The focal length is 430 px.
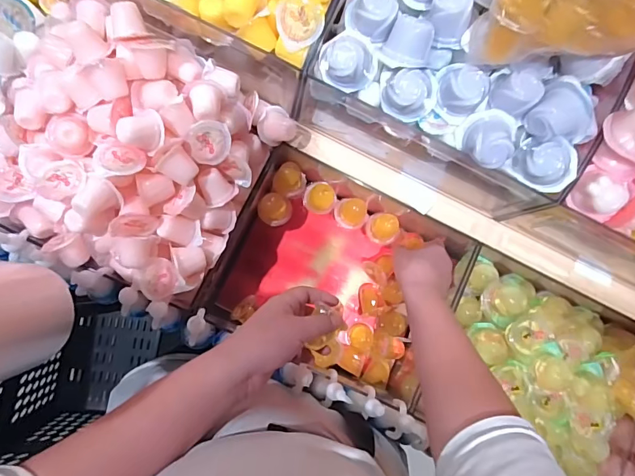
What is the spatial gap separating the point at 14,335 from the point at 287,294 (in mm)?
239

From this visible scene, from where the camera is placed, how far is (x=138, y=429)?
333 mm

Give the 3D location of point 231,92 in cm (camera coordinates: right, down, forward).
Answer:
(-10.0, -16.9, 49.8)

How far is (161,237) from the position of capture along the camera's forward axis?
19.86 inches

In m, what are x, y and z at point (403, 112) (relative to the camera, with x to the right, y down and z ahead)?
(0.087, -0.127, 0.437)

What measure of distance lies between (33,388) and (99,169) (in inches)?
38.72

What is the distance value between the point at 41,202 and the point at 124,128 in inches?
5.53

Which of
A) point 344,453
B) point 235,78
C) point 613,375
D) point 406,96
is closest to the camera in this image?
point 344,453

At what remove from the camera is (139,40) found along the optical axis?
1.467 feet

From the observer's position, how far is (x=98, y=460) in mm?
316

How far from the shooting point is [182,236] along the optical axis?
0.51 metres

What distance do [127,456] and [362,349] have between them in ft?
1.25

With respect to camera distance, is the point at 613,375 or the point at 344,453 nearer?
the point at 344,453

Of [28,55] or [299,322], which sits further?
[28,55]

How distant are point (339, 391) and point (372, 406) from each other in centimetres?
4.7

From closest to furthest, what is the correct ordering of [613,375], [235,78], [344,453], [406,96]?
[344,453], [406,96], [235,78], [613,375]

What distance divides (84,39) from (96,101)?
0.216 ft

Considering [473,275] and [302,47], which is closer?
[302,47]

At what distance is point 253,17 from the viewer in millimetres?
433

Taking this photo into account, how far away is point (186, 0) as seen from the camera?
0.44 m

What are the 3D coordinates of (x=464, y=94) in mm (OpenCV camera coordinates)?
(140, -137, 412)

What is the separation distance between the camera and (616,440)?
0.61m

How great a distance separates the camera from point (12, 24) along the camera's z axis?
50.5cm
